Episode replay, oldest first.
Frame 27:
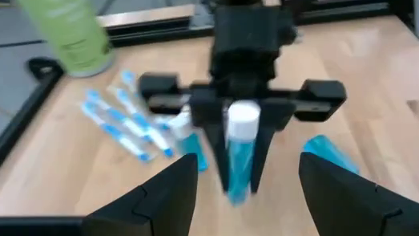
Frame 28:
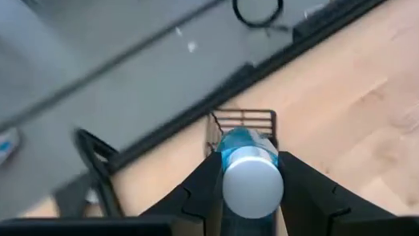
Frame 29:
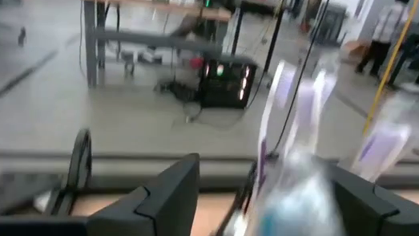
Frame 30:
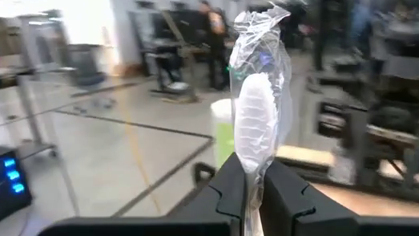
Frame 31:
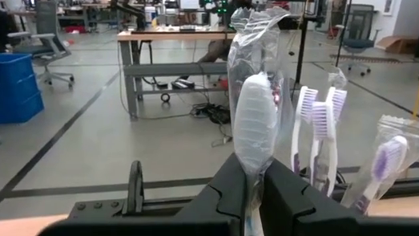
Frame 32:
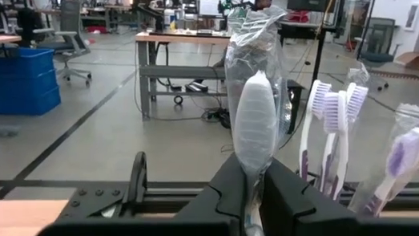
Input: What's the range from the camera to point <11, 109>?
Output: roughly 2.346 m
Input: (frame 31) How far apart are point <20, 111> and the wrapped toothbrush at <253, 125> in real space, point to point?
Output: roughly 3.112 m
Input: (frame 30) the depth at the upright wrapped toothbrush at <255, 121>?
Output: roughly 0.084 m
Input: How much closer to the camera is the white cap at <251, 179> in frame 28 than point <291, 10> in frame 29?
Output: 2.770 m
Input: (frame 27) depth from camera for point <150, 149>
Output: roughly 0.388 m
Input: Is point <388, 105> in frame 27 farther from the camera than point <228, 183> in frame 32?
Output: yes
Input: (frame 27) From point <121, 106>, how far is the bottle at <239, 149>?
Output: roughly 0.326 m
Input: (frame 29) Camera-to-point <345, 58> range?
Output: roughly 5.060 m
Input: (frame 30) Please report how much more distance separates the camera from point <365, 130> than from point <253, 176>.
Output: roughly 0.212 m
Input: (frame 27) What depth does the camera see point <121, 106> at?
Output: roughly 0.461 m
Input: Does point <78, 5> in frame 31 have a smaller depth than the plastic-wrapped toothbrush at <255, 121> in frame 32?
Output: no
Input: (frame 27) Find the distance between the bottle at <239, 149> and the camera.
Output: roughly 0.190 m
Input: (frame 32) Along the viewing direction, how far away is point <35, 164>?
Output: roughly 1.723 m
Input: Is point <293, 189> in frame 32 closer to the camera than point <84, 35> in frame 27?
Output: yes
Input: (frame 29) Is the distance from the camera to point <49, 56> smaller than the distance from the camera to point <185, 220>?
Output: no
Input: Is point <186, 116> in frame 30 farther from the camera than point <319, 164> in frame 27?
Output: yes
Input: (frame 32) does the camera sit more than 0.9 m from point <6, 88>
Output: yes
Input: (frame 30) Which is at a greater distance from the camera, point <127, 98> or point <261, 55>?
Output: point <127, 98>
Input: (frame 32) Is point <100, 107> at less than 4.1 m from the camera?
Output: yes
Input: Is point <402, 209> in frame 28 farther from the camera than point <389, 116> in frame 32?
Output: no
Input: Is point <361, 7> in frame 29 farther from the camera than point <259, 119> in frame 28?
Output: yes
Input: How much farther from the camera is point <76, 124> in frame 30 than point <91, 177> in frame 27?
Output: 3.530 m
